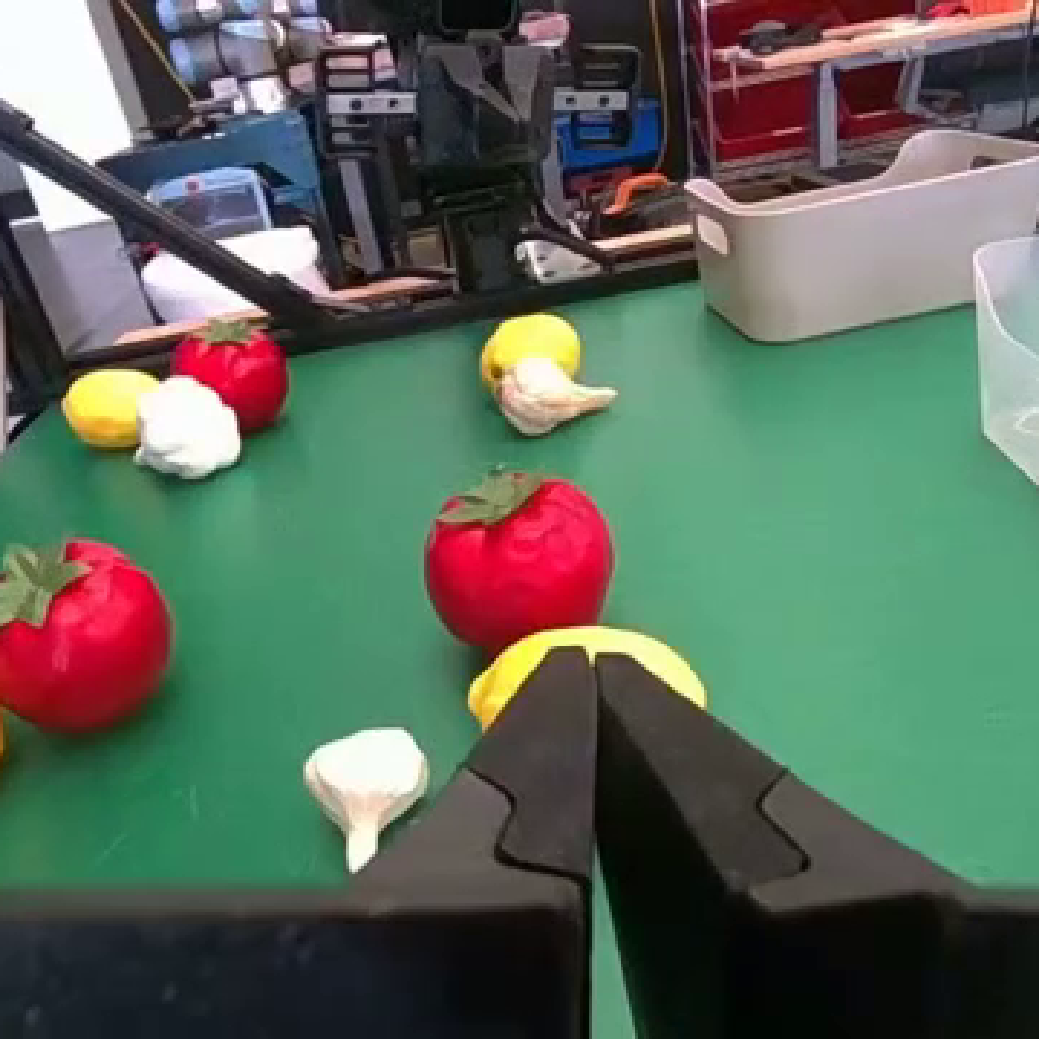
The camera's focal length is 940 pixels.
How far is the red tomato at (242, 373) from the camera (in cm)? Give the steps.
Real size ~ 6.5 cm
Edge pixels: (199, 336), (281, 407)
Apparent size = sqrt((281 - 199)**2 + (407 - 336)**2) = 108 px
Depth = focal length * real size / apparent size = 940 * 6.5 / 108 = 56.6 cm
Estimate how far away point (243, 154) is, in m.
2.589
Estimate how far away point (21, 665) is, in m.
0.316
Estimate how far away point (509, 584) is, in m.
0.313
